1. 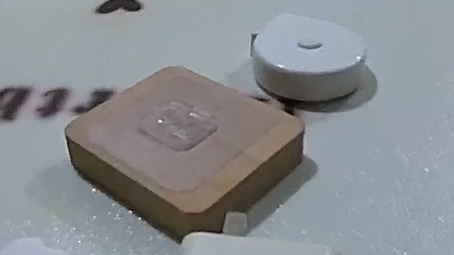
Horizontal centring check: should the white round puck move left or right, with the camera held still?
left

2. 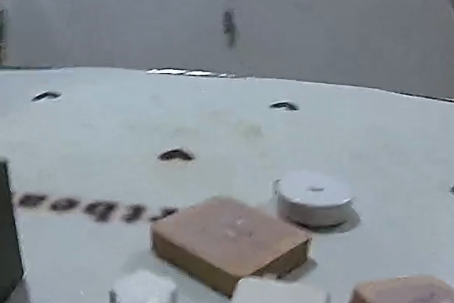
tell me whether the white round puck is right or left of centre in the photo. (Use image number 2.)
right

